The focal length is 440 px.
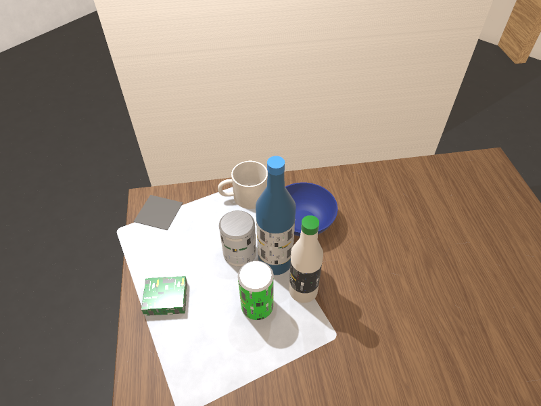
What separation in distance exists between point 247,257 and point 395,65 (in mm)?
754

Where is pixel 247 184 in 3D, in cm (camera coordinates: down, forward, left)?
(-4.7, 111.2, 5.7)

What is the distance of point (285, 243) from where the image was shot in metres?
0.864

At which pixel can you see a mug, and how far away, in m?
(247, 178), 1.100 m

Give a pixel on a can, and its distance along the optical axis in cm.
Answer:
(238,237), 87.6 cm

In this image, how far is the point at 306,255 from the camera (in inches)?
30.85

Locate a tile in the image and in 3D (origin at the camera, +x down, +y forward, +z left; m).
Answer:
[158,212], at (0.024, 1.055, 0.269)

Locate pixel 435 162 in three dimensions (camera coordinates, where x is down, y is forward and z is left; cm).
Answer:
(-10.9, 116.7, -43.8)

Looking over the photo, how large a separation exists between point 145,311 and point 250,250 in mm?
242

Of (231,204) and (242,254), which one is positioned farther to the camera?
(231,204)

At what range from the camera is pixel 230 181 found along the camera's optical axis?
1.030 meters

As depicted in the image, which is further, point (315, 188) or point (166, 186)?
point (166, 186)

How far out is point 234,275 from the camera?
943 mm

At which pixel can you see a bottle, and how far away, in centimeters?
(275,219), 80.0 centimeters

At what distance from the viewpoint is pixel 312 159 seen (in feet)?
5.026

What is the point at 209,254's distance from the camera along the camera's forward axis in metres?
0.979

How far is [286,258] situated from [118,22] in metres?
0.706

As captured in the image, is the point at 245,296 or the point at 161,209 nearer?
the point at 245,296

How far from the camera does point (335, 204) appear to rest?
39.64 inches

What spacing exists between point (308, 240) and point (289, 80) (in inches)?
26.13

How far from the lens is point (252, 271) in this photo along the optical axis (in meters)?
0.808
